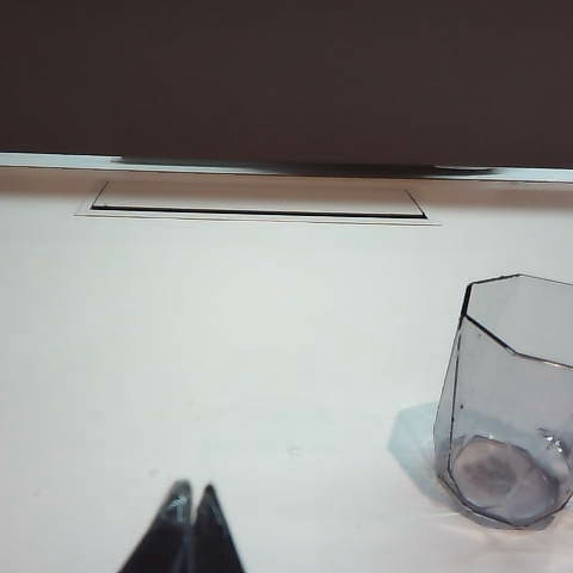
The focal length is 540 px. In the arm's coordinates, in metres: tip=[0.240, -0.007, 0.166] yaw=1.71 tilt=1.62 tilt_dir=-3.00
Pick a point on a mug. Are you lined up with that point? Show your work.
Mug: pixel (531, 400)
Spot straight below the gripper: below the picture
Error right in the picture ≈ 0.122 m
Error up in the picture ≈ 0.110 m
Picture right, in the arm's axes = (cos(yaw), sin(yaw)) = (cos(1.71), sin(1.71)) = (-0.139, 0.990)
Picture up, in the arm's axes = (-sin(yaw), cos(yaw)) = (-0.990, -0.139)
Move = error right × picture right + error up × picture up = 0.122 × (-0.139, 0.990) + 0.110 × (-0.990, -0.139) = (-0.126, 0.105) m
Target = tip + move = (0.240, -0.007) + (-0.126, 0.105) = (0.114, 0.098) m
Distance to move = √((-0.126)² + 0.105²) = 0.164 m
Lined up (within 0.02 m)? 0.164 ≥ 0.02, so no
